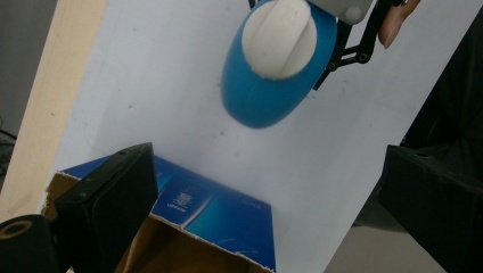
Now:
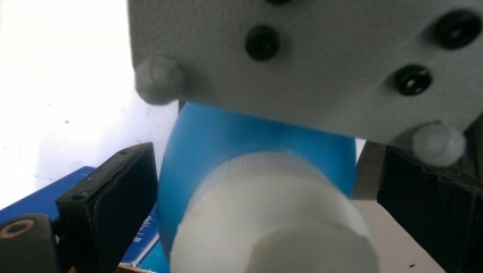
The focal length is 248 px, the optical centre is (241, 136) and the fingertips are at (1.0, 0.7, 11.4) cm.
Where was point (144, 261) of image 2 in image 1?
[189, 226]
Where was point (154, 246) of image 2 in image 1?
[199, 214]
